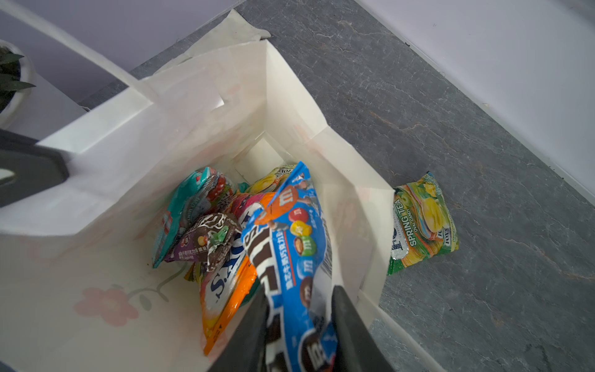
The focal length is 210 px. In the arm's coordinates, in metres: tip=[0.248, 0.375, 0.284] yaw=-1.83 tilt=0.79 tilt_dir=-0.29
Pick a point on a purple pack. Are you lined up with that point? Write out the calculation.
Purple pack: pixel (199, 241)
Spot straight below the gripper: (298, 298)
Gap right in the picture: about -0.090 m
Gap up in the picture: about 0.029 m
Picture right, in the arm's axes = (cos(yaw), sin(yaw)) = (cos(-1.83), sin(-1.83)) = (-0.256, -0.967)
Picture up, in the arm's axes = (-sin(yaw), cos(yaw)) = (0.967, -0.256)
Move = gap right * picture right + gap up * picture up = -0.090 * (-0.256, -0.967) + 0.029 * (0.967, -0.256) = (0.051, 0.080) m
Target = tip + move = (0.248, 0.375) + (0.051, 0.080) = (0.299, 0.455) m
Distance to move = sqrt(0.051^2 + 0.080^2) = 0.095 m
Lined up (within 0.02 m)? 0.095 >= 0.02, so no
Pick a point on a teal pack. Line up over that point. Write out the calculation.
Teal pack: pixel (187, 206)
Spot straight below the gripper: (298, 298)
Gap right in the picture: about -0.121 m
Gap up in the picture: about 0.066 m
Picture right, in the arm's axes = (cos(yaw), sin(yaw)) = (cos(-1.83), sin(-1.83)) = (-0.256, -0.967)
Picture up, in the arm's axes = (-sin(yaw), cos(yaw)) = (0.967, -0.256)
Move = gap right * picture right + gap up * picture up = -0.121 * (-0.256, -0.967) + 0.066 * (0.967, -0.256) = (0.095, 0.100) m
Target = tip + move = (0.248, 0.375) + (0.095, 0.100) = (0.343, 0.475) m
Distance to move = sqrt(0.095^2 + 0.100^2) = 0.138 m
Lined up before the move (within 0.02 m)? 0.138 >= 0.02, so no
